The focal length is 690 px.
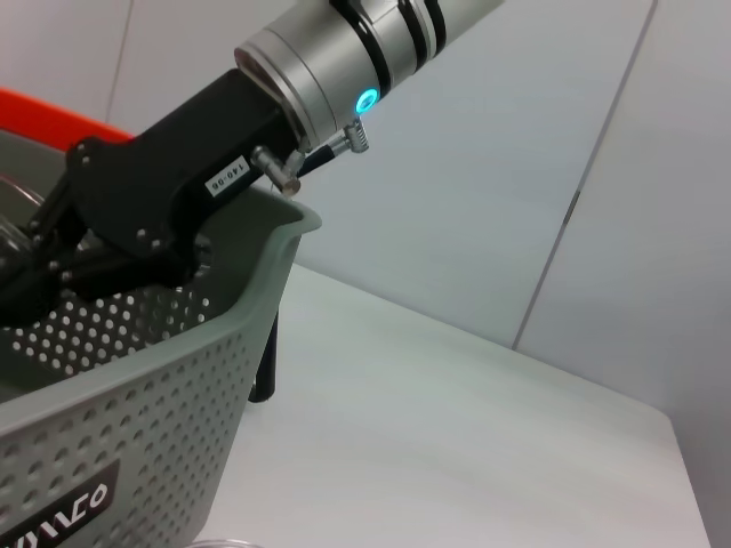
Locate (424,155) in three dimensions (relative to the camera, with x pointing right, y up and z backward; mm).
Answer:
(83, 152, -862)

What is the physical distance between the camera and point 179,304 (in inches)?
16.09

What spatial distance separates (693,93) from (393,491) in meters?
0.562

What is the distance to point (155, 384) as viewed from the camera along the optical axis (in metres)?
0.246

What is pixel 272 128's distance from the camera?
0.312 metres

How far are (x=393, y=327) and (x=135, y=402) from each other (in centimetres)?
59.6

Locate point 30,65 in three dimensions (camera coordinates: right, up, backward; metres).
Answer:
(-0.435, 0.284, -0.936)

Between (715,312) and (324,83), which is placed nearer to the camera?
(324,83)

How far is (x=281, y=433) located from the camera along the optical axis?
0.520 m

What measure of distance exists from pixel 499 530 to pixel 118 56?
74.4 centimetres

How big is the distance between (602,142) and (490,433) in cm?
37.7

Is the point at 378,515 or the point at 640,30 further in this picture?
the point at 640,30

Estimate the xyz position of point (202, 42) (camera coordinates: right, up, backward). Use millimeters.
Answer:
(-193, 296, -879)

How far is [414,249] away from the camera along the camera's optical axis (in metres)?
0.892

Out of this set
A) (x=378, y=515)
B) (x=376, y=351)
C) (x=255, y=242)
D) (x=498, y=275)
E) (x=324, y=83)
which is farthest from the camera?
(x=498, y=275)

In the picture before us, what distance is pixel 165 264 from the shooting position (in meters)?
0.305

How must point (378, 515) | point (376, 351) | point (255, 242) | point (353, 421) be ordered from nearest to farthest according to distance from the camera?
1. point (255, 242)
2. point (378, 515)
3. point (353, 421)
4. point (376, 351)

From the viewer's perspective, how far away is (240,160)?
311 mm

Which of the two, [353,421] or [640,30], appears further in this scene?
[640,30]

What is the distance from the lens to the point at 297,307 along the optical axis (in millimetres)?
782

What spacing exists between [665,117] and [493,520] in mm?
511

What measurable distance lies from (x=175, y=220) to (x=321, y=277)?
61.6 cm

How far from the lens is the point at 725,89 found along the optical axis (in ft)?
2.487
